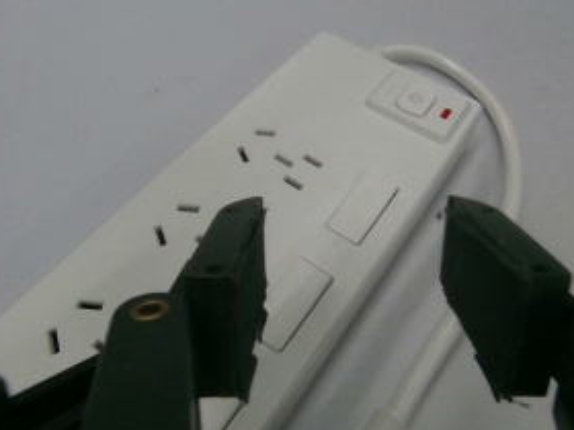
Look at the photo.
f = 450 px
Operator: Estimate depth: the point at (466,365).
a: 153 millimetres
b: 99 millimetres
Robot: a
Operator: The point at (1,80) further away than the point at (197,269)?
a: Yes
b: No
Robot: a
Operator: how far away is the point at (472,41) from the camera in this shot
a: 244 millimetres
b: 1088 millimetres
c: 515 millimetres
Robot: a
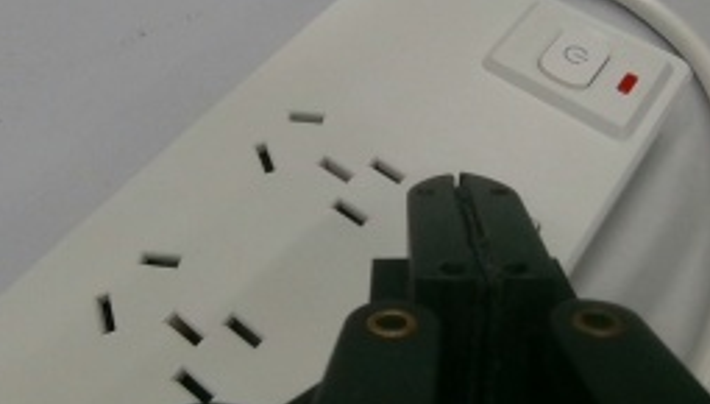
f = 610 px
Operator: Estimate depth: the point at (355,282).
a: 117 millimetres
b: 184 millimetres
Robot: a
Operator: The point at (6,157) further away than the point at (438,57)?
a: No
b: Yes
Robot: b
Operator: how far away is the point at (639,210) from the camera in this shot
a: 149 millimetres
b: 74 millimetres
Robot: a
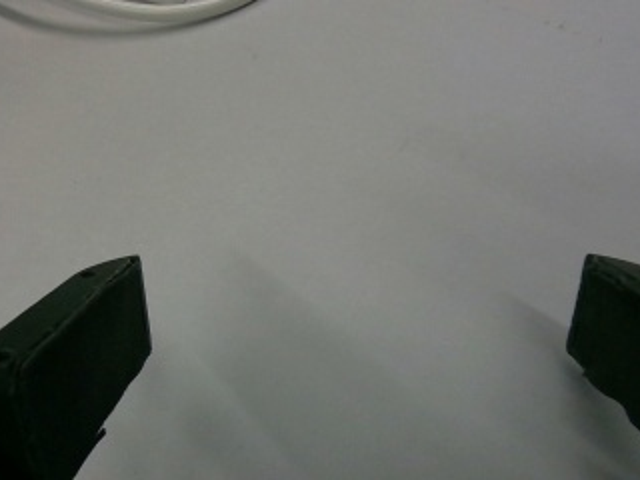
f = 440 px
Operator: Estimate depth: the point at (633,27).
a: 153 millimetres
b: 101 millimetres
Robot: a
Operator: The point at (225,167) further away than the point at (173,433)?
a: Yes
b: No
Robot: a
Operator: how far away is the point at (519,285) from the camera in this shot
a: 70 millimetres
b: 108 millimetres
Robot: b
